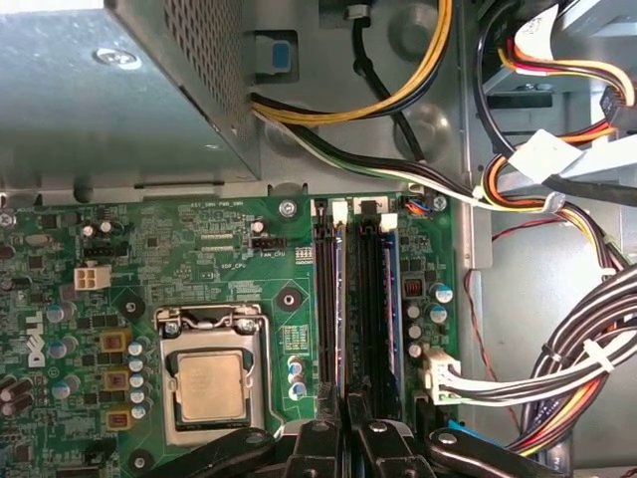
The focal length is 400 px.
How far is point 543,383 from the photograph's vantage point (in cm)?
14.2

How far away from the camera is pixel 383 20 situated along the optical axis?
199 mm

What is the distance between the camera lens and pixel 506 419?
207 mm

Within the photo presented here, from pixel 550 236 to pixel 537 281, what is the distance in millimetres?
25

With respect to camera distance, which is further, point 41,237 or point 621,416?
point 621,416

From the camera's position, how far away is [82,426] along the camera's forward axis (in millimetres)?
187

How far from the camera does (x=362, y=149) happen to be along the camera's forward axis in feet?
0.66

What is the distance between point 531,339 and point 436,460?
14.7 cm

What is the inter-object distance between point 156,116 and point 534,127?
0.18 m

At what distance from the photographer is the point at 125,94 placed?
0.07 meters

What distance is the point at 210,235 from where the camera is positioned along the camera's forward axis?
188mm

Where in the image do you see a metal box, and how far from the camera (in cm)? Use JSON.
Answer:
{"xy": [120, 90], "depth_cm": 7.2}

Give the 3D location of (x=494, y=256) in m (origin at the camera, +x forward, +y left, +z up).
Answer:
(0.205, -0.092, -0.006)

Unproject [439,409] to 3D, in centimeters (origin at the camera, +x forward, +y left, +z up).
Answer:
(17.5, -5.5, -7.4)

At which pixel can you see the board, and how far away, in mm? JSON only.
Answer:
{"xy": [180, 234], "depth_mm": 188}

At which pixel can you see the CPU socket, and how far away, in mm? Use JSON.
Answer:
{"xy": [207, 382], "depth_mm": 183}

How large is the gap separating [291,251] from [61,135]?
10.8cm

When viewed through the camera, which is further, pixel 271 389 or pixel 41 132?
pixel 271 389

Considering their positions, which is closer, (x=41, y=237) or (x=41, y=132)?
(x=41, y=132)

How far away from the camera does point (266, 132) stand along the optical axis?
19.7 cm
